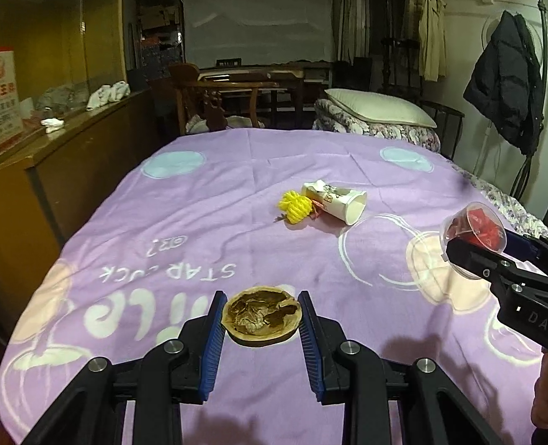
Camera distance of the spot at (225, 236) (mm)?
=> Maybe 351 millimeters.
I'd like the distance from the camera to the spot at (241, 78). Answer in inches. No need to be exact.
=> I'd say 63 inches.
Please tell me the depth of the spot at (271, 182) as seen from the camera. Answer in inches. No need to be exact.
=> The spot at (271, 182) sits about 19 inches away.
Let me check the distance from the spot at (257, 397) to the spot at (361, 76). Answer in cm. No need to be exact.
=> Looks like 316 centimeters.
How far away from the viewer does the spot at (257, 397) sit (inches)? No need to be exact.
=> Estimated at 7 inches.
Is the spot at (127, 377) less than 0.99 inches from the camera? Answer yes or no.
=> no
